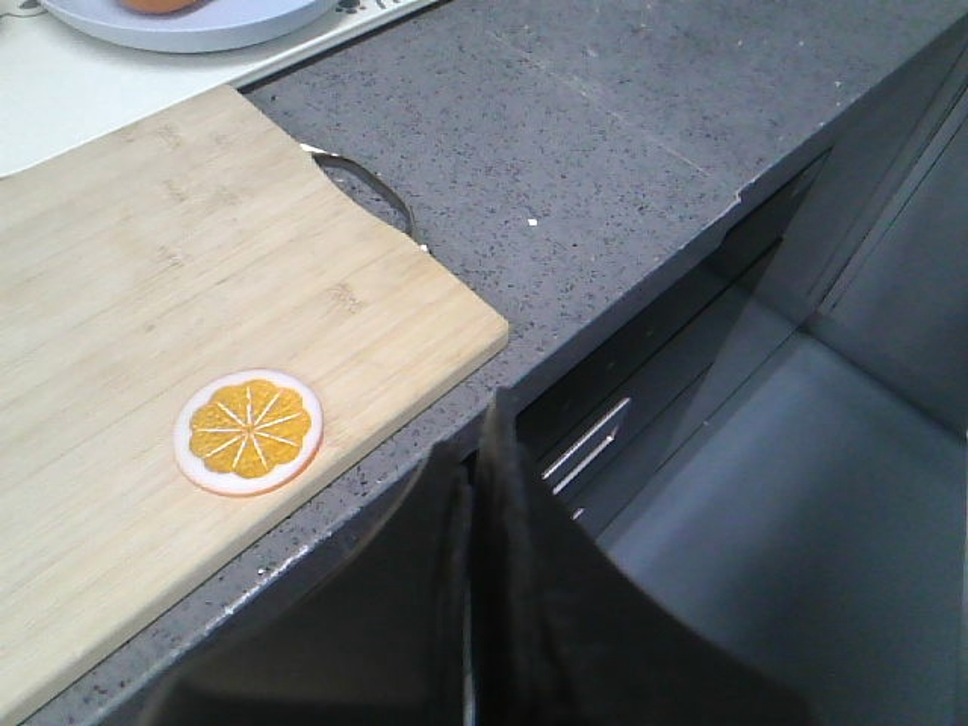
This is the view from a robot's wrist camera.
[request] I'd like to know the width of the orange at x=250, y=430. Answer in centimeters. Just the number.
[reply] 5.9
